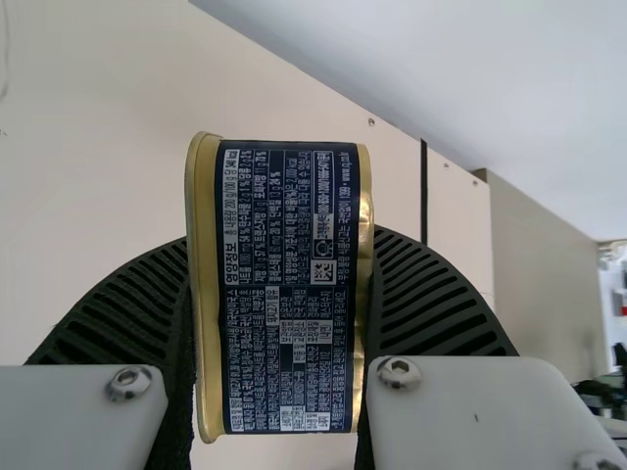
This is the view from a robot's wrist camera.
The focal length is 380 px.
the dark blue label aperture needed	3.6 cm
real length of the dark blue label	8.2 cm
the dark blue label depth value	9.8 cm
